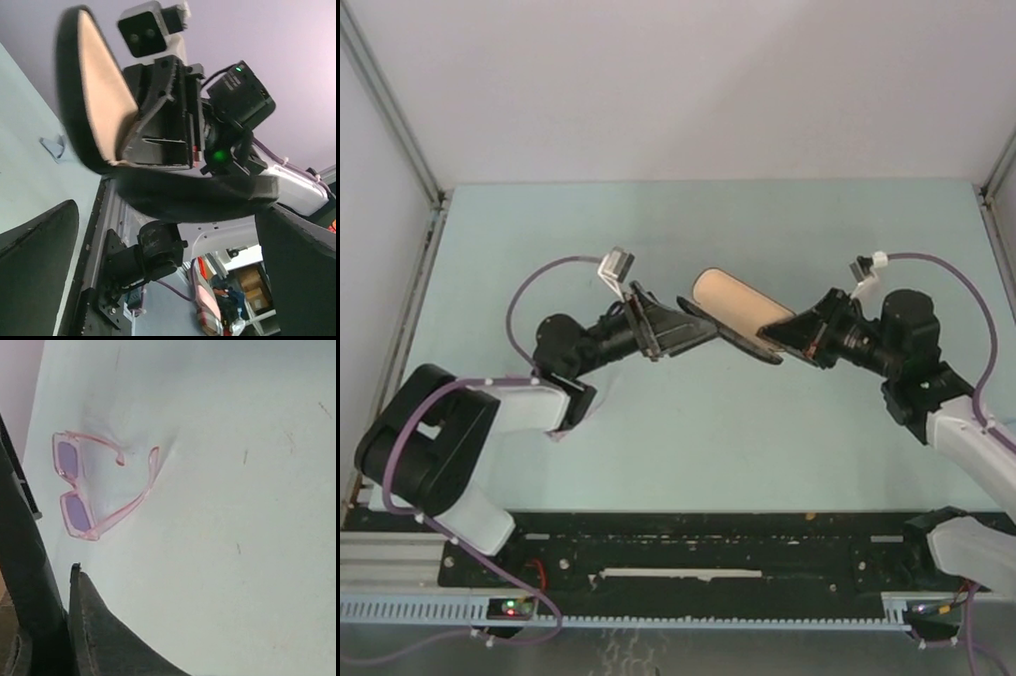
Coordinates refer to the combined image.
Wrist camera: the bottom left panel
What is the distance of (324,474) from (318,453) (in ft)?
0.051

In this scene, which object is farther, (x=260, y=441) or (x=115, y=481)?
(x=115, y=481)

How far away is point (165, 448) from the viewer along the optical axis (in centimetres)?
45.5

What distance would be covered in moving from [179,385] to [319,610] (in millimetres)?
237

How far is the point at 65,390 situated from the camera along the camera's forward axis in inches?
25.52

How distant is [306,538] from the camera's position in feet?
1.082

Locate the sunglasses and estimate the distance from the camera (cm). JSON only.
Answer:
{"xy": [77, 513], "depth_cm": 57.7}

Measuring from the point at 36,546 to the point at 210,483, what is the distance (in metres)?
0.304

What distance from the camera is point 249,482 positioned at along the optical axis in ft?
1.221

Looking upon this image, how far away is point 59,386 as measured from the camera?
66.3cm

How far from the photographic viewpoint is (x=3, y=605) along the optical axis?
10.2 centimetres

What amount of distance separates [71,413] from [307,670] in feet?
1.450

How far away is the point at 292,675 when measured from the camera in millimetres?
325

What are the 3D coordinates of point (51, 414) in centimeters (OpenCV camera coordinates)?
(-17.2, -14.0, 67.7)

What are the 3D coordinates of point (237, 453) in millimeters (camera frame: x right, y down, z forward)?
(51, -42, 384)

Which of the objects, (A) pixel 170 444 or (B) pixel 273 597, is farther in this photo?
(A) pixel 170 444

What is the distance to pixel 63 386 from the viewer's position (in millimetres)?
649

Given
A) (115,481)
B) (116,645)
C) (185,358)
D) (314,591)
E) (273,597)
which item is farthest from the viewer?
(115,481)
